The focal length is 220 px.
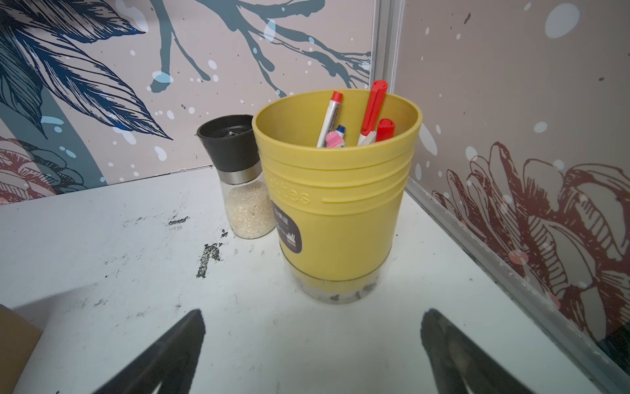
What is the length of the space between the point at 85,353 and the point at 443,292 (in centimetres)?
32.5

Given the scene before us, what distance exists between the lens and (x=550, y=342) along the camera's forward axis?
178mm

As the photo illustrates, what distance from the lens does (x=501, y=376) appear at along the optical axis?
0.200 ft

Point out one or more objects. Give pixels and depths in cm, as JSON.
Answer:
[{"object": "black-capped grinder", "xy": [235, 143], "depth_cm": 20.6}]

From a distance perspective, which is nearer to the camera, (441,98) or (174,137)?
(441,98)

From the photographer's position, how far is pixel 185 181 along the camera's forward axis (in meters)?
0.396

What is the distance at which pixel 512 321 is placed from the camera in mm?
190

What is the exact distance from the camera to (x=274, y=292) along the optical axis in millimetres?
223

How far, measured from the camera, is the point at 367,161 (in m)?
0.116

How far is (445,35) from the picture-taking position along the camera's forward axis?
0.989ft

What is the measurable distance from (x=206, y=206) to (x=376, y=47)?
410 millimetres

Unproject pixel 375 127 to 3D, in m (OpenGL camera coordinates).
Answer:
(0.053, 0.054, -0.193)

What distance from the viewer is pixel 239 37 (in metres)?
0.381

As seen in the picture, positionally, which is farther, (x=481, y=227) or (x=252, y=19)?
(x=252, y=19)

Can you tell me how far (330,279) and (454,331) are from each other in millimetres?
108

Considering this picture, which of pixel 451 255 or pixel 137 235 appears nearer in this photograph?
pixel 451 255

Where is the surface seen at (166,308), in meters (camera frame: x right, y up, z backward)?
(-0.145, -0.105, -0.217)

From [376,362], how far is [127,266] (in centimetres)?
28.4
